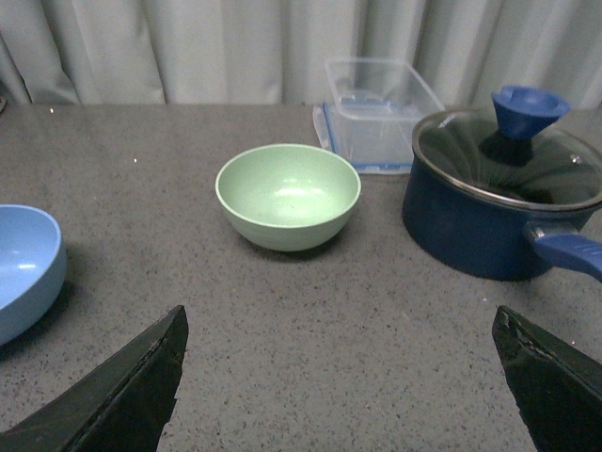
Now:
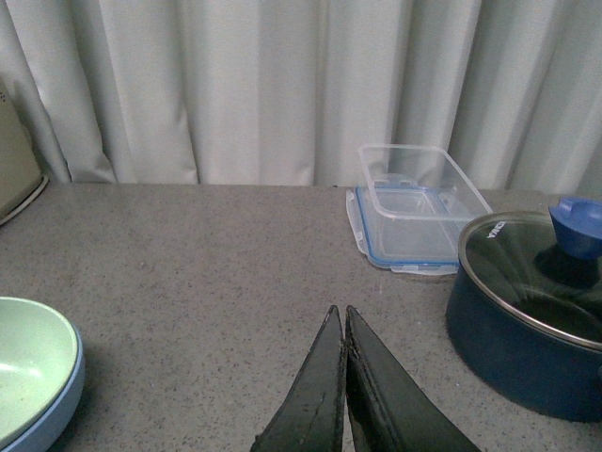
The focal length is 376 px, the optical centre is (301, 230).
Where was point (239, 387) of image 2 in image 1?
[215, 268]
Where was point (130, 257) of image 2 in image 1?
[102, 169]
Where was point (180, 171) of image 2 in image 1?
[145, 90]
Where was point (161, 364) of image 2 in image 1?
[141, 254]
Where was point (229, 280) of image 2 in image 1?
[202, 185]
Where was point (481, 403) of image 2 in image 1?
[428, 272]
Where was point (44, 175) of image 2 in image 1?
[1, 97]
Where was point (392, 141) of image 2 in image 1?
[358, 55]
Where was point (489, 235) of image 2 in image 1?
[439, 125]
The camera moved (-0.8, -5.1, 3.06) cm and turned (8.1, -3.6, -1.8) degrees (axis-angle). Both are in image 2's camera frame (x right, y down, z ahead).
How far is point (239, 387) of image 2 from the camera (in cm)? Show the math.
Same point in image 1: (215, 268)
Lens distortion: small
With the camera's turn undone = (215, 268) rotated by (-8.1, 3.6, 1.8) degrees = (236, 320)
Disparity in y = 320 - 387 = -67 px
Pixels from centre = 320 - 230 = 90 px
Depth = (focal length × move down - pixels from centre × move ahead) / disparity = (376 × (-5.1) - 90 × 3.06) / (-67) = (-1917.6 - 275.4) / (-67) = -2193 / (-67) = 32.7 cm
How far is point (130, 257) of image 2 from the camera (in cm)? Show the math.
Same point in image 1: (102, 169)
Lens distortion: small
With the camera's turn undone = (102, 169) rotated by (-8.1, 3.6, 1.8) degrees = (135, 218)
Disparity in y = 218 - 257 = -39 px
Pixels from centre = 218 - 230 = -12 px
Depth = (focal length × move down - pixels from centre × move ahead) / disparity = (376 × (-5.1) - (-12) × 3.06) / (-39) = (-1917.6 - (-36.72)) / (-39) = -1880.88 / (-39) = 48.2 cm
